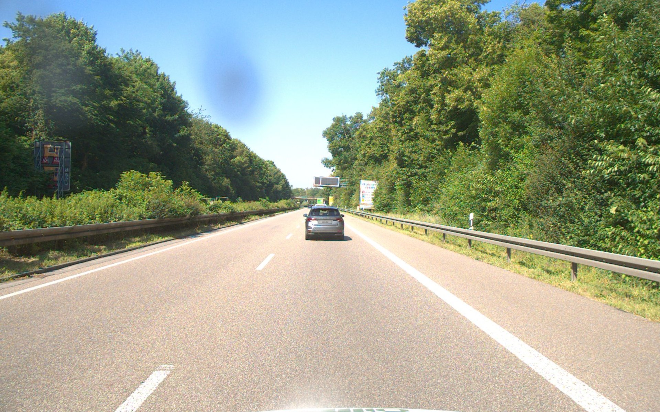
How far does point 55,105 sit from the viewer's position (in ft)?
161

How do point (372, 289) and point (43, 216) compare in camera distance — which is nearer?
point (372, 289)

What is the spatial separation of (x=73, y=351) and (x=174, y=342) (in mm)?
1017

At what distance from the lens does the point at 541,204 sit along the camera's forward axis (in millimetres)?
17858

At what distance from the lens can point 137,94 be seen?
207 ft

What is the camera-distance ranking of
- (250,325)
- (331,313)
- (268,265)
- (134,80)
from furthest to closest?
(134,80) → (268,265) → (331,313) → (250,325)

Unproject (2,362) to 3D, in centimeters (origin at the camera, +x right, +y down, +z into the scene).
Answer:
(-322, 148, 536)

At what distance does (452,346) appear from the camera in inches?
244

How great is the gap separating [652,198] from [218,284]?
33.6 feet

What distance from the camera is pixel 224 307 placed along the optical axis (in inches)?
331

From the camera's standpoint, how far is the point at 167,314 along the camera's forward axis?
783 cm

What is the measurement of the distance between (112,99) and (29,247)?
1846 inches

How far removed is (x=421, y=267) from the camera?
46.8 feet

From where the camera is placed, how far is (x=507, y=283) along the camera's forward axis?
11.3 metres

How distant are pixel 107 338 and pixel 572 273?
10551 millimetres

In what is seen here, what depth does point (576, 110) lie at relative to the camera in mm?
15566

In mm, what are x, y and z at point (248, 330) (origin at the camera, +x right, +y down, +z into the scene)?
(-1074, 1506, 6870)

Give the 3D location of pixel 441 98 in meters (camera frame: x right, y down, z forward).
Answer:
(7.80, -7.34, 40.88)

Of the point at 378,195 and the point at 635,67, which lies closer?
the point at 635,67

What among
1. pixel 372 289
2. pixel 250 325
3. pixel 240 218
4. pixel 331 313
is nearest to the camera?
pixel 250 325

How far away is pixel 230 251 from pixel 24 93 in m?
44.2

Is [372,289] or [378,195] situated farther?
[378,195]

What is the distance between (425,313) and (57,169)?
1873 inches
